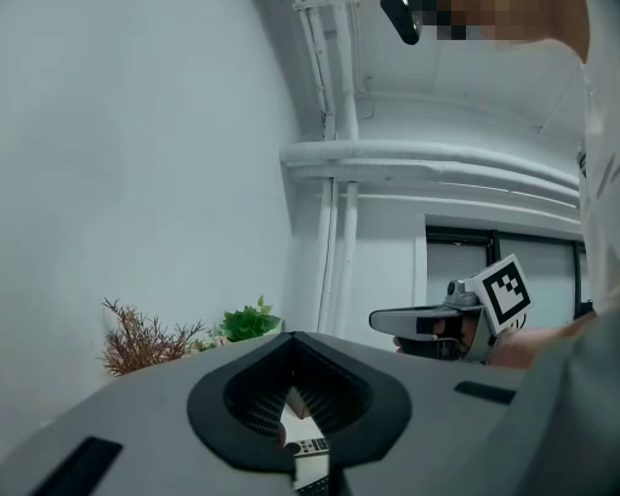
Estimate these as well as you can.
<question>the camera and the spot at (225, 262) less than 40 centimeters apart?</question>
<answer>Nope</answer>
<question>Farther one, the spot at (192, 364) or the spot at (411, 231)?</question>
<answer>The spot at (411, 231)</answer>
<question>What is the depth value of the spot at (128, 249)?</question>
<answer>Approximately 32.4 centimeters</answer>
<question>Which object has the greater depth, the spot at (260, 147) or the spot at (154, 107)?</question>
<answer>The spot at (260, 147)</answer>
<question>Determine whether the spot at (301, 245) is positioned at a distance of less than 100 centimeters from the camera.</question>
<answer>Nope</answer>
